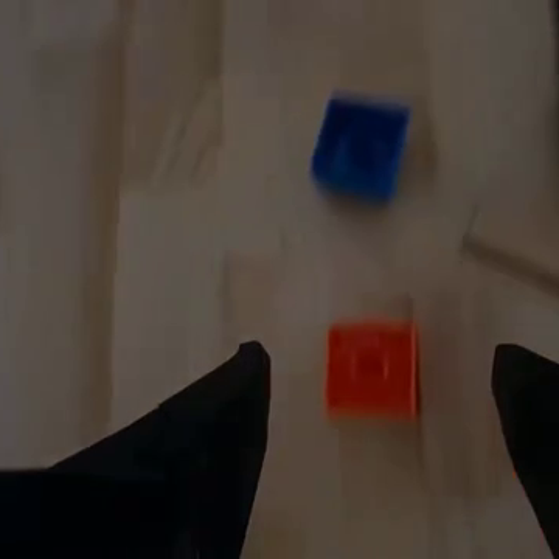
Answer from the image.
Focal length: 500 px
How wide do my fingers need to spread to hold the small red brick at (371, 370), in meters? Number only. 0.032
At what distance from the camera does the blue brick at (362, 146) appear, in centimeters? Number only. 19.4
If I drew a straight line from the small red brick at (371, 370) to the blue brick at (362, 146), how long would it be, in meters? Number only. 0.085
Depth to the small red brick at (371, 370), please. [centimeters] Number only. 17.7
